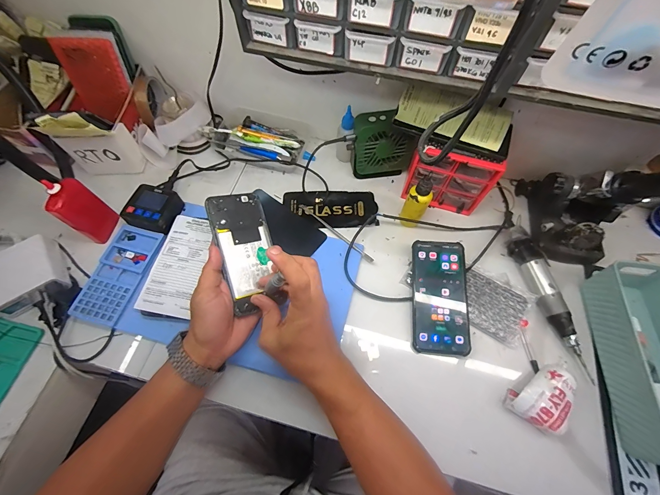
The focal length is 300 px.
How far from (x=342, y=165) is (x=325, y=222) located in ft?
0.406

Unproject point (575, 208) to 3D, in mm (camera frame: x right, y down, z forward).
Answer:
(412, -65, 507)

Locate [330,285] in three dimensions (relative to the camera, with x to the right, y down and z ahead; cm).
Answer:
(0.1, 5.6, 45.4)

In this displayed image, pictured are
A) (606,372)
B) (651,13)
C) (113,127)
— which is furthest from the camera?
(113,127)

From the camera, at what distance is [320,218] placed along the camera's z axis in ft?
1.712

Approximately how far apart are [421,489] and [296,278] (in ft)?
0.820

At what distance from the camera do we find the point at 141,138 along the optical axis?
515 millimetres

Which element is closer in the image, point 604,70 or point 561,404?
point 604,70

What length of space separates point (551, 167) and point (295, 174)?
43.9 centimetres

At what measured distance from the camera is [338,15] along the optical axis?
0.297m

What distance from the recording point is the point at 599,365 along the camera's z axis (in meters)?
0.417

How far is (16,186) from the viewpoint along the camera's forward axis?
53.0 centimetres

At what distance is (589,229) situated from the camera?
44.6 centimetres

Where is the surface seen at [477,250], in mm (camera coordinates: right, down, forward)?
(234, 5, 480)

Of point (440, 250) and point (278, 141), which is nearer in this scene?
point (440, 250)

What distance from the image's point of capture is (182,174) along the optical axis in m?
0.545

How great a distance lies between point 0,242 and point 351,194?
0.570 m

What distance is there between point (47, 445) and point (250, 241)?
400 millimetres

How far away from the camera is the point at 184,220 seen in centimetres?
48.9

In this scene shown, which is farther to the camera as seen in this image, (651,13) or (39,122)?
(39,122)

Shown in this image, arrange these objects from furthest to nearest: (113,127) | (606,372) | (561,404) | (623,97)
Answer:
(113,127)
(606,372)
(561,404)
(623,97)

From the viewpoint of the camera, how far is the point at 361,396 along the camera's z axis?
13.12 inches

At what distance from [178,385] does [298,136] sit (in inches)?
17.84
